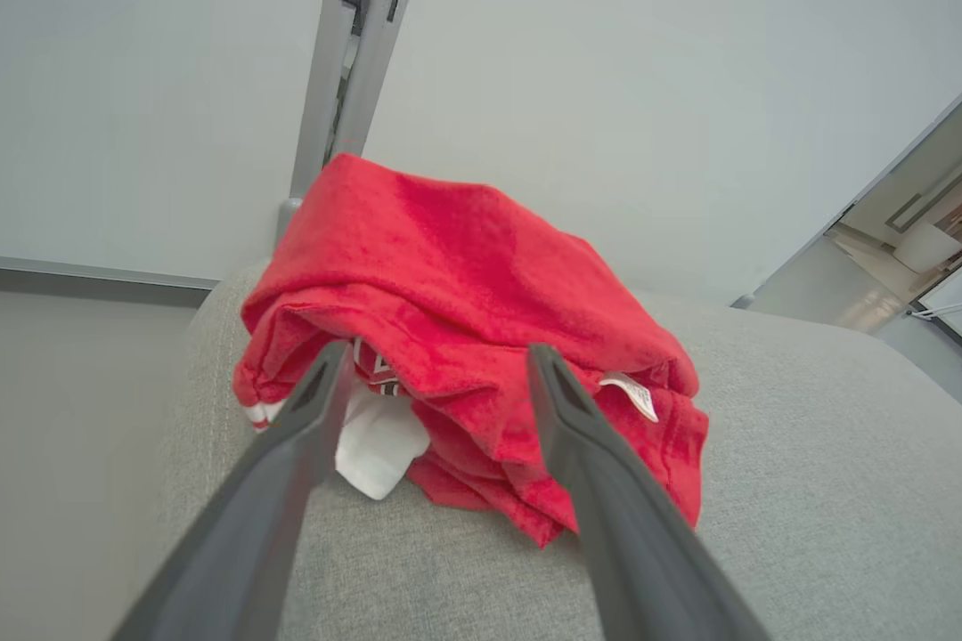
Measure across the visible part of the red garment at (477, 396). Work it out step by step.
True size ~ 13.6 cm
Edges: (427, 495), (562, 233)
Size in the image = sqrt((562 - 427)**2 + (495 - 233)**2) = 295 px
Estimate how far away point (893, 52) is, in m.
0.608
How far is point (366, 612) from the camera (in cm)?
17.7
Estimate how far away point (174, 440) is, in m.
0.247
